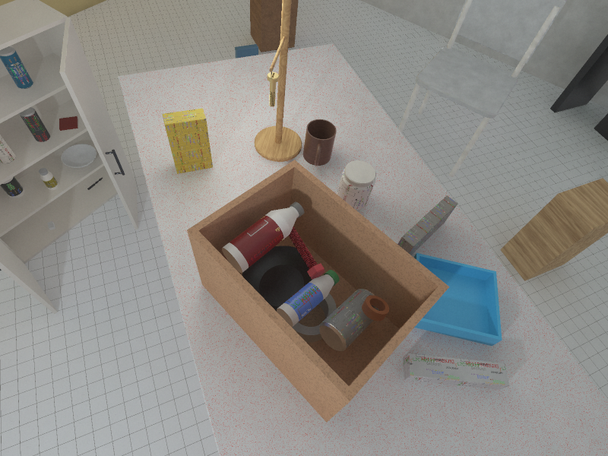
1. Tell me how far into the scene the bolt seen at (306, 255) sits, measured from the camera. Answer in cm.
75.4 centimetres
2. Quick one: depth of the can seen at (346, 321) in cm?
71.6 centimetres
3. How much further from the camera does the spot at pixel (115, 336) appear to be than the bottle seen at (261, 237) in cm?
83.8 centimetres
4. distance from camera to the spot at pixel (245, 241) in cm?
70.0 centimetres
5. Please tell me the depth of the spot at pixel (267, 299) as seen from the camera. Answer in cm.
79.1 centimetres
